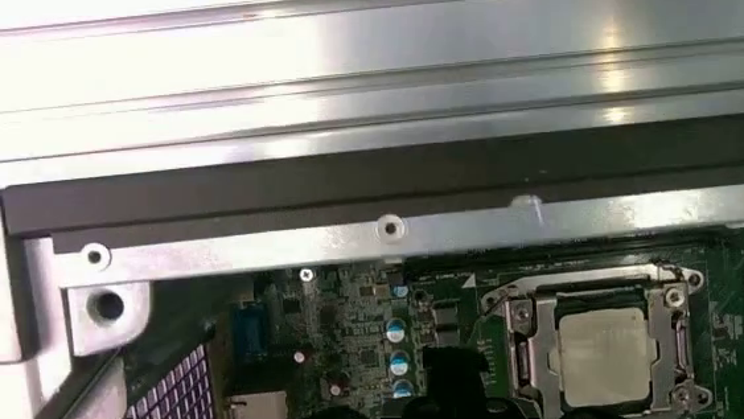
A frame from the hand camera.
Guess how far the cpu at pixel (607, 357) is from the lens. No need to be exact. 9 inches.
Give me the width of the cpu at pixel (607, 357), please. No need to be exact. 2 inches.
